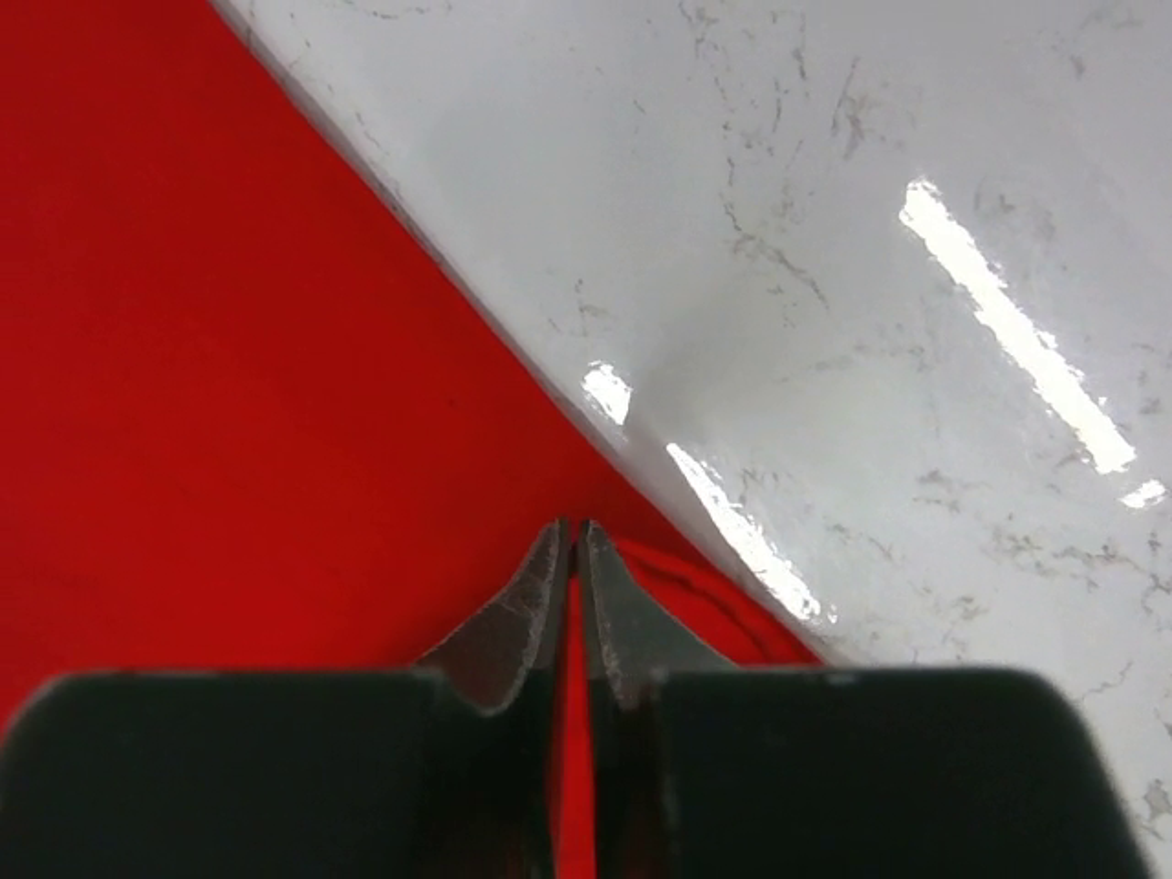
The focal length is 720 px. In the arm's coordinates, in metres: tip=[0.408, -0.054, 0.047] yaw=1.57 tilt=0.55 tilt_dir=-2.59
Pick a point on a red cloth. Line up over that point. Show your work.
Red cloth: pixel (279, 456)
Where the gripper would land: (615, 475)
Offset right in the image: about -0.101 m
Offset up in the image: about -0.008 m, after correcting for the viewing angle (in raw pixels, the point is above the landing spot)
Image right, in the arm's axes = (cos(yaw), sin(yaw)) = (cos(1.57), sin(1.57)) = (0.001, 1.000)
Image up, in the arm's axes = (-sin(yaw), cos(yaw)) = (-1.000, 0.001)
Move = offset right * image right + offset up * image up = -0.101 * (0.001, 1.000) + (-0.008) * (-1.000, 0.001) = (0.008, -0.101) m
Target = tip + move = (0.408, -0.054) + (0.008, -0.101) = (0.416, -0.155) m
Distance to move = sqrt(0.008^2 + (-0.101)^2) = 0.101 m
Already lined up (within 0.02 m)? 0.101 >= 0.02, so no
